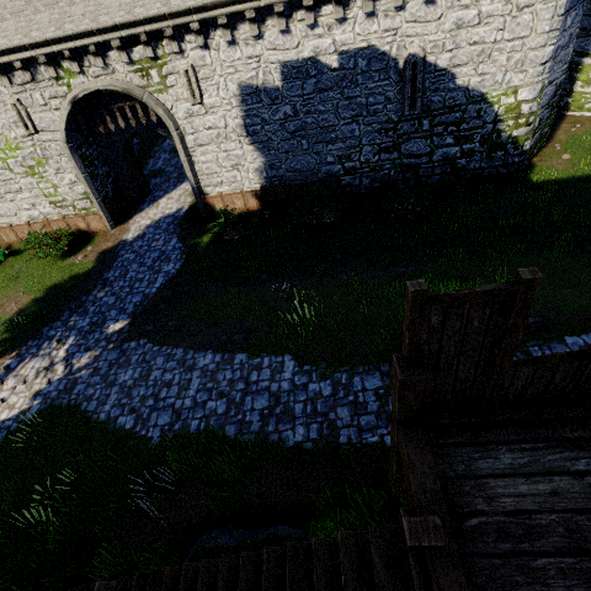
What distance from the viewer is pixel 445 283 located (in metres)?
12.0

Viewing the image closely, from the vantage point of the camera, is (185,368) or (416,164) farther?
(416,164)

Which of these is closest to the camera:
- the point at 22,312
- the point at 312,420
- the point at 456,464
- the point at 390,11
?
the point at 456,464

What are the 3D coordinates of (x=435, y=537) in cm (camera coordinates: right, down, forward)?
(133, 233, 407)

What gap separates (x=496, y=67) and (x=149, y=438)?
17.3 m

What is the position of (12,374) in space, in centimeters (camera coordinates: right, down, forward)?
(-989, 276, 1334)

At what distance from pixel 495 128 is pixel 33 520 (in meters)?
20.3

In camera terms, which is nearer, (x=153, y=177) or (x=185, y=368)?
(x=185, y=368)

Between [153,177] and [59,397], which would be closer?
[59,397]

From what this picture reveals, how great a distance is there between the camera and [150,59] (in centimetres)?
1407

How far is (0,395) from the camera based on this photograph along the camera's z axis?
503 inches

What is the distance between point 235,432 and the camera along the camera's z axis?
9.69m

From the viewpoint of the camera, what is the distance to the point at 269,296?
13.5 metres

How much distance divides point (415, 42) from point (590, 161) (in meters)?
9.38

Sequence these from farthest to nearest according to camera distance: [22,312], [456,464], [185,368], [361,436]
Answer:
[22,312], [185,368], [361,436], [456,464]

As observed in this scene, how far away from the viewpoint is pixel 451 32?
13.9 m

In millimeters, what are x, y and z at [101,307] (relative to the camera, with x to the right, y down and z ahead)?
(-7721, 453, 15214)

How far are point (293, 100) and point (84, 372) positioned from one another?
41.8 ft

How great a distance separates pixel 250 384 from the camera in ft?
34.8

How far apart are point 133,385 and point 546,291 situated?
12.1 metres

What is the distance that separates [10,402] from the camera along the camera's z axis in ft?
41.1

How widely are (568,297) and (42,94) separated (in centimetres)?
1944

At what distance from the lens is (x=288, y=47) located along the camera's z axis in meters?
14.0
